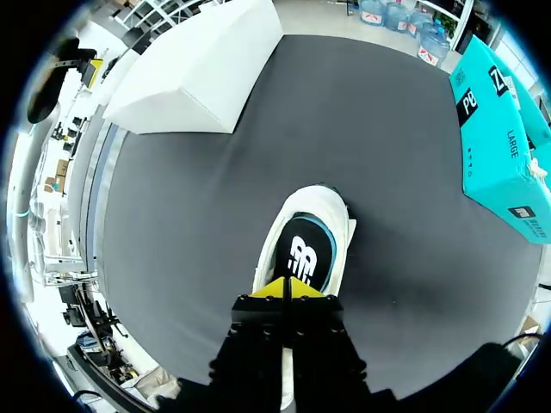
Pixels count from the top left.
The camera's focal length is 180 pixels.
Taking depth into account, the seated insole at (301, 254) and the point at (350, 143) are 175 millimeters apart.
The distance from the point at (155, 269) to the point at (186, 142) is 273 millimeters.
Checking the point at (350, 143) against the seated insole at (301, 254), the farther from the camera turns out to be the point at (350, 143).
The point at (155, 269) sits 295 millimeters from the camera.
